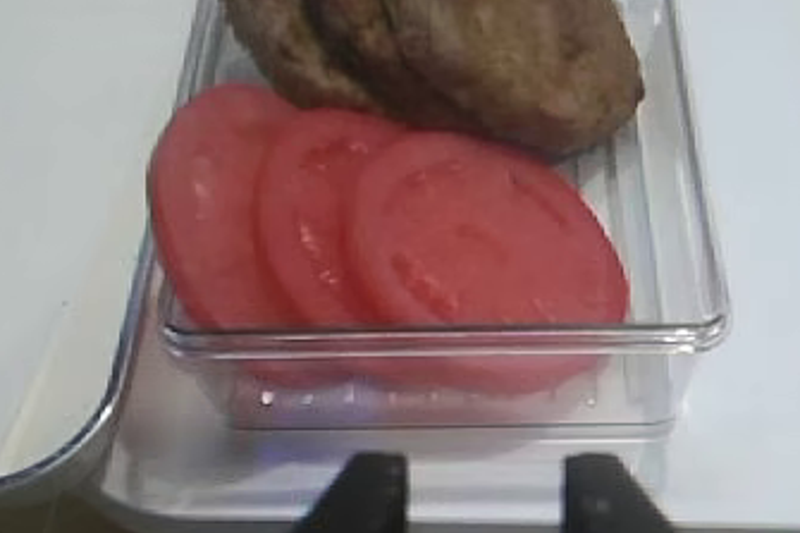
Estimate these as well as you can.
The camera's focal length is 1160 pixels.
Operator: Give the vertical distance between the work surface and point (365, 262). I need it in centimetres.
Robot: Around 3.9 cm.
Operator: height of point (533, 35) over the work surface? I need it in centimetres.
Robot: Around 3.6 cm.
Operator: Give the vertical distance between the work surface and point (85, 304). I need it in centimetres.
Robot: Around 0.0 cm.
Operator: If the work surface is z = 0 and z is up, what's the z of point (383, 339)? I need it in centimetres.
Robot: Around 5.0 cm.
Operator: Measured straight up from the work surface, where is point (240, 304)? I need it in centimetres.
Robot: Around 4.5 cm.
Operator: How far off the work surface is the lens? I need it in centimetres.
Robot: Around 26.9 cm.
